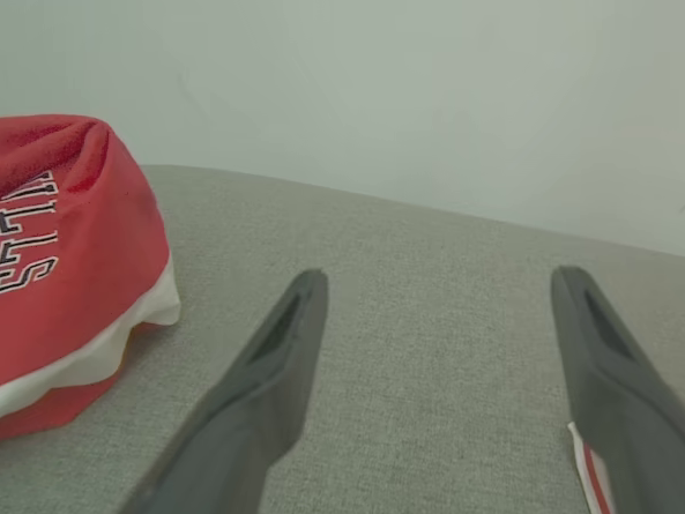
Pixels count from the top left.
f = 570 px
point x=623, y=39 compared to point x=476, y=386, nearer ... point x=476, y=386
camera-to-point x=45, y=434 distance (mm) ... 237
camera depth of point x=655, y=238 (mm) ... 597
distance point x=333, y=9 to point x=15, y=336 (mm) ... 468
